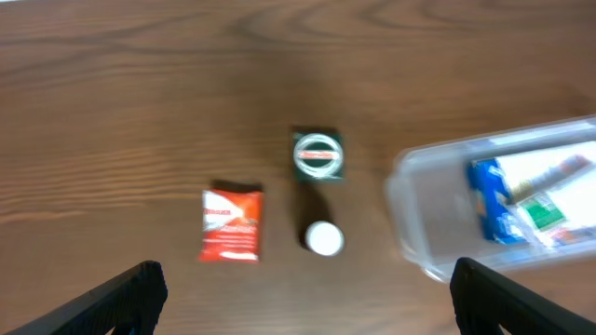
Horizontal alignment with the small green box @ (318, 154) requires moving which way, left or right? right
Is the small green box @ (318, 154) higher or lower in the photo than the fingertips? higher
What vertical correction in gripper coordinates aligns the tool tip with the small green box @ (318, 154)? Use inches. down 3.2 in
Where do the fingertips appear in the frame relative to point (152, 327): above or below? above
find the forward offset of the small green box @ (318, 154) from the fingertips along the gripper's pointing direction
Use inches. 11.2 in
